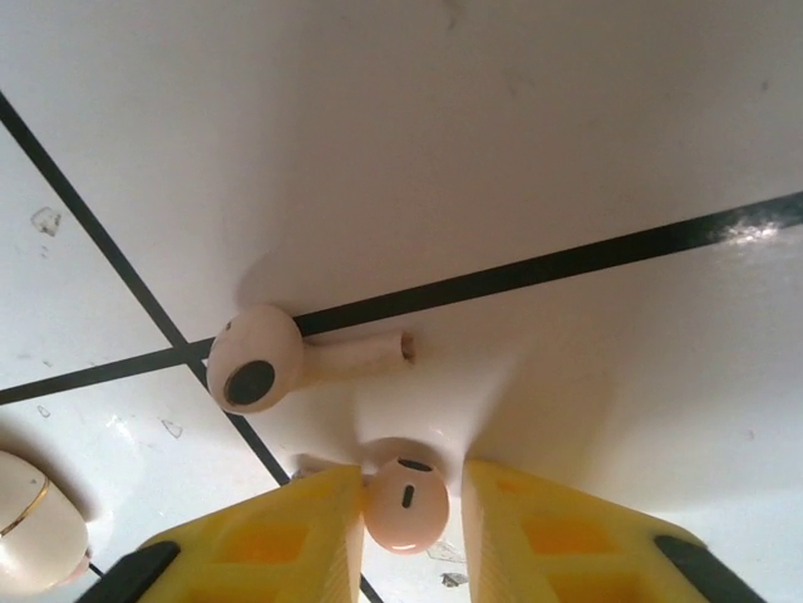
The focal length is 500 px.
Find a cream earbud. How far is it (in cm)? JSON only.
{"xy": [405, 514], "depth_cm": 8.7}
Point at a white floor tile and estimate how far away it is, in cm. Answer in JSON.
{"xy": [305, 156], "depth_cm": 6.4}
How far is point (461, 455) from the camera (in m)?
0.09
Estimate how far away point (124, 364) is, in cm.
9.7
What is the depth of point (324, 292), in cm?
7.5
